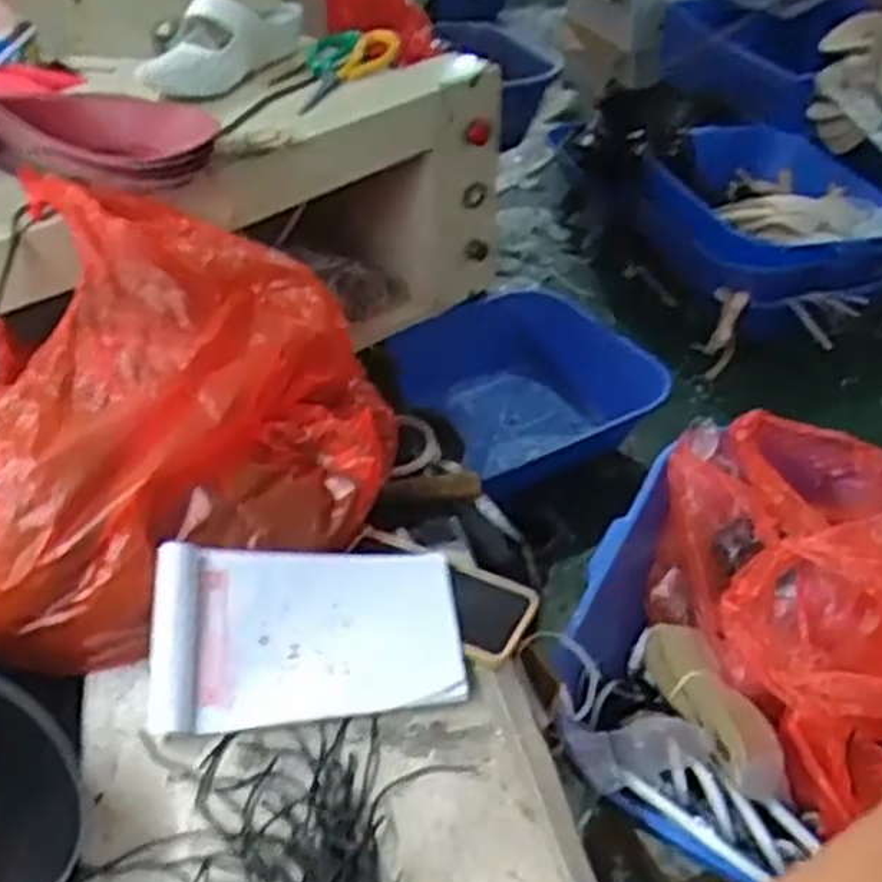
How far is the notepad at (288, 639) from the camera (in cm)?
71.8
